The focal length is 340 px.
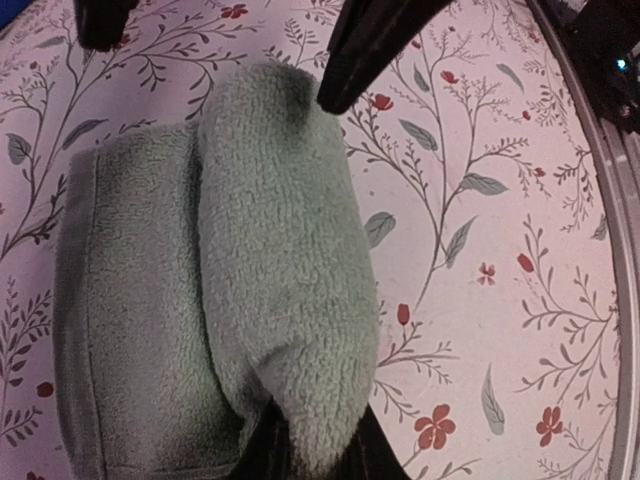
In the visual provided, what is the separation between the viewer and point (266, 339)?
0.254ft

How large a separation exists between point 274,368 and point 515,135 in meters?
0.18

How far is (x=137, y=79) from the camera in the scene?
155 mm

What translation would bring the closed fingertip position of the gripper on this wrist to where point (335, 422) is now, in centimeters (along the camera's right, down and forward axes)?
(0.4, -1.1, -2.7)

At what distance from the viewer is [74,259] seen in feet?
0.33

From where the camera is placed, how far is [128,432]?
8.5cm

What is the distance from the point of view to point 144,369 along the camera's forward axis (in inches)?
3.54

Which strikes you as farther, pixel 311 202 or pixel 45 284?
pixel 45 284

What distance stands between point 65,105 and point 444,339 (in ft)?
0.73

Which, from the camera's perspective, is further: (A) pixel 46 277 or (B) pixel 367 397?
(A) pixel 46 277

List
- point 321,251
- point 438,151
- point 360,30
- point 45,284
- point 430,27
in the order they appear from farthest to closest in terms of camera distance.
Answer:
point 430,27
point 438,151
point 45,284
point 321,251
point 360,30

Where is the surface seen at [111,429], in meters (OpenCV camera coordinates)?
(-0.068, 0.064, 0.086)

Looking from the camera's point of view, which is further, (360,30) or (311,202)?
(311,202)

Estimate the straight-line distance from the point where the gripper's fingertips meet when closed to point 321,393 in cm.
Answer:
3.1

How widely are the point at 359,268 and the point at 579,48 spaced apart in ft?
1.10

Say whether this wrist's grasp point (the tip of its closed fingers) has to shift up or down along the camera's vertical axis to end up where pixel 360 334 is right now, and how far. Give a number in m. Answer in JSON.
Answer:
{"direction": "up", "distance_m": 0.029}

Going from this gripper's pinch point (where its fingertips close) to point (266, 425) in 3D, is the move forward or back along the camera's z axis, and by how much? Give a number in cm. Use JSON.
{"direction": "back", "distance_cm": 2.6}

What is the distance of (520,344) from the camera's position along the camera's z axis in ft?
0.42

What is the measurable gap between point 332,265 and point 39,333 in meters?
0.13

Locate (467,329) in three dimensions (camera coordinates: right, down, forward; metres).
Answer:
(0.062, 0.039, 0.128)

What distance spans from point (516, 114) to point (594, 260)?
101 mm

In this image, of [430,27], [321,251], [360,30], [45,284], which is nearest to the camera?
[360,30]

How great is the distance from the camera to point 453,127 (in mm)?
166

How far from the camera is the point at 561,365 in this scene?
0.414ft

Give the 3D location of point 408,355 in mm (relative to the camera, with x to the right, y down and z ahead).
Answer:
(35, 46, 122)

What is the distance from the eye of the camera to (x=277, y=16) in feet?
0.60

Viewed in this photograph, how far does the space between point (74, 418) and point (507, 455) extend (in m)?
0.17
